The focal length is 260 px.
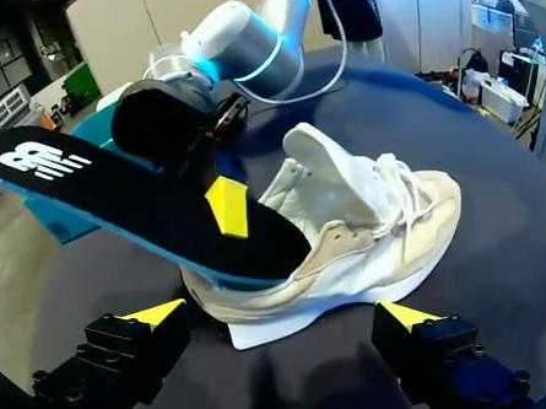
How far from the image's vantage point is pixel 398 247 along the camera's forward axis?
194 millimetres

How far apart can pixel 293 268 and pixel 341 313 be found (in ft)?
0.284

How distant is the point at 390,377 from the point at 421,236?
5.01 inches

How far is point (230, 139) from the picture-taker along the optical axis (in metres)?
0.224

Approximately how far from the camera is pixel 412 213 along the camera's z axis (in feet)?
0.626

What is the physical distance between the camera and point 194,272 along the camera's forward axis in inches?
7.43

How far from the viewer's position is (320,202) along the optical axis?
0.204m

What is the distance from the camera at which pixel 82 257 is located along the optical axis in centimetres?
38.2

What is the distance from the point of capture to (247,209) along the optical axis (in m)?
0.186

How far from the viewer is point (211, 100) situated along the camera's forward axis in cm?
28.1

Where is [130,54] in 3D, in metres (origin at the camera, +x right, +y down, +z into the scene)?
(-1.353, -1.405, 1.875)

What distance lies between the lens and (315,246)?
166 mm

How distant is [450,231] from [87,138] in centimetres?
87.4

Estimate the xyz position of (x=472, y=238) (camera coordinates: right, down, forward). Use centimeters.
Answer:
(23.0, 3.9, 23.2)

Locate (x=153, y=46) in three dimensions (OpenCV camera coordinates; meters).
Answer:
(-1.099, -1.441, 1.866)

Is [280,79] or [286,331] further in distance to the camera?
[280,79]

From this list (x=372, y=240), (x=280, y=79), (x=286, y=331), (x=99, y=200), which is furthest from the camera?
(x=280, y=79)

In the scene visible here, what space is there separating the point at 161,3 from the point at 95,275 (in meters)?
2.341

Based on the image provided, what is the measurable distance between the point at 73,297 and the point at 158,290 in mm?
198

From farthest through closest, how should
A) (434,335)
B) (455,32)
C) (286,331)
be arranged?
(455,32) > (286,331) > (434,335)

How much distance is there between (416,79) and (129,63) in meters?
2.455

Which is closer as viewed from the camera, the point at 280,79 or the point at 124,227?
the point at 124,227

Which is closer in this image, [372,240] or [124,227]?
[124,227]
